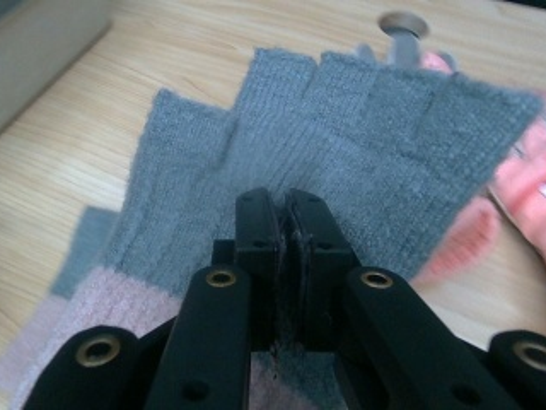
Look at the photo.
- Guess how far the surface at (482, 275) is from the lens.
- Around 0.247 metres
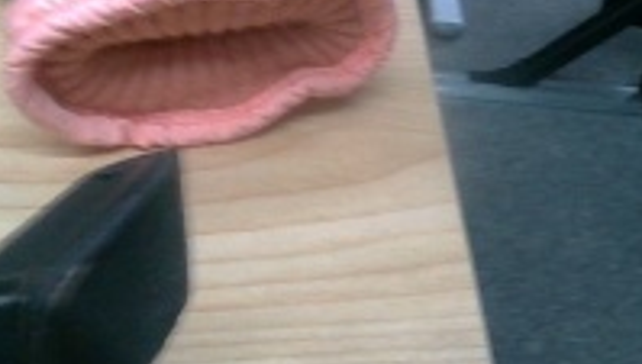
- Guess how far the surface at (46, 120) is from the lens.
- Around 0.176 metres
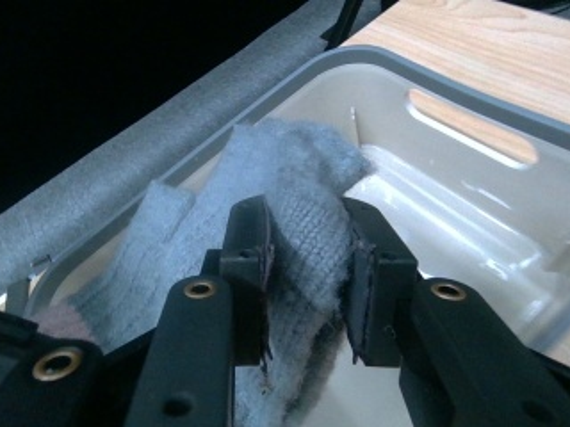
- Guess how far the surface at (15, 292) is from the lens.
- Around 0.328 metres
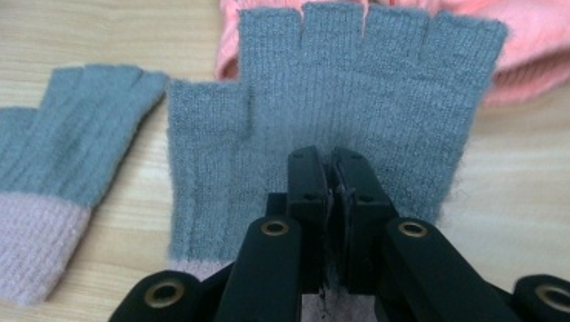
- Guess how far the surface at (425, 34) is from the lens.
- Around 0.108 metres
